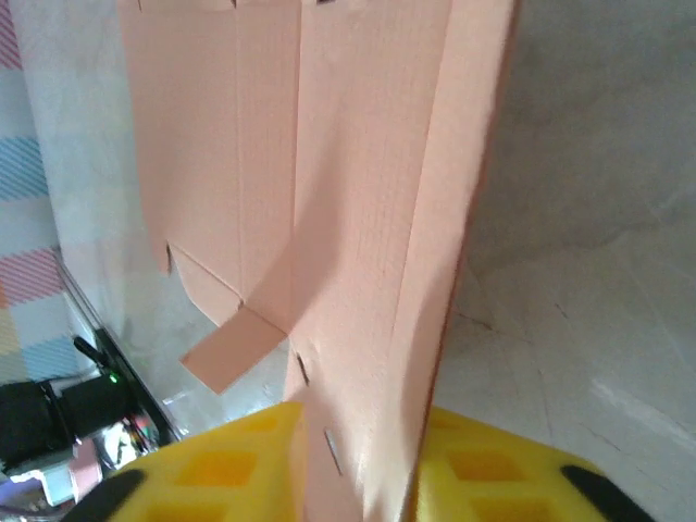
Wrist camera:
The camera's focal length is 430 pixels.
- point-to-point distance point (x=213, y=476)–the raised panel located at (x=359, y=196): 9.8 centimeters
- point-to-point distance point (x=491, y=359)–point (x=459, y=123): 7.3 centimeters
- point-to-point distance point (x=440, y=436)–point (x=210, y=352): 15.9 centimeters
